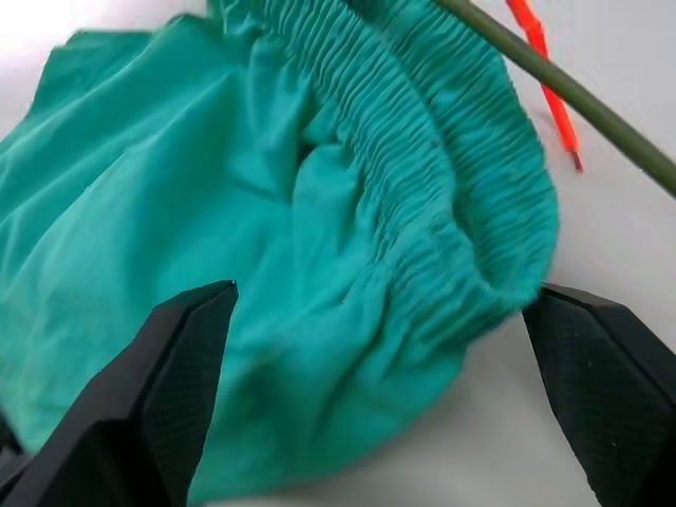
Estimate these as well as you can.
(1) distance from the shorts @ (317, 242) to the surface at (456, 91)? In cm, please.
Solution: 5.6 cm
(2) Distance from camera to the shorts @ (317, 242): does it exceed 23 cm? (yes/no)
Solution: No
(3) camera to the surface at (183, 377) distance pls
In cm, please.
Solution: 7.0 cm
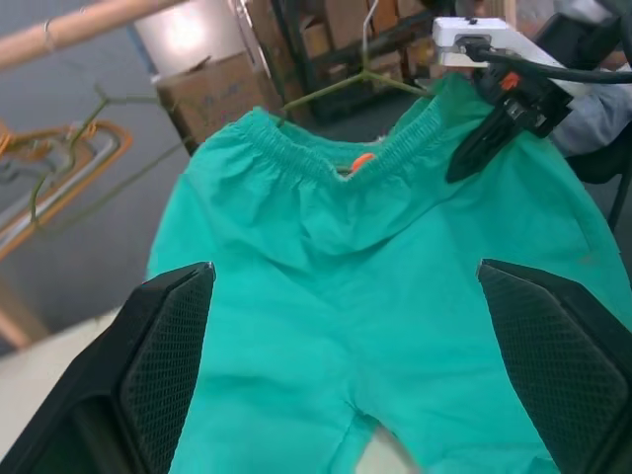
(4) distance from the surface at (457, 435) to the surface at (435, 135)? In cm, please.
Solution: 21.5 cm
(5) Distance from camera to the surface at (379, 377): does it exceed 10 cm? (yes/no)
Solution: Yes
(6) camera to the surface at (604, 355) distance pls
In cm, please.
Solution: 6.1 cm
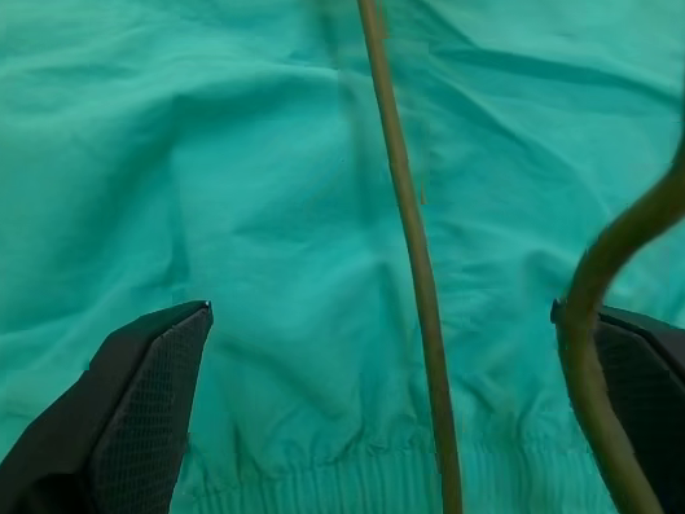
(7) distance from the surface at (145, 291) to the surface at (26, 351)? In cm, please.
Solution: 3.4 cm
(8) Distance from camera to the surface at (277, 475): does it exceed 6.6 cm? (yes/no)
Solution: Yes
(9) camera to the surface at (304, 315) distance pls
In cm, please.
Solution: 14.1 cm
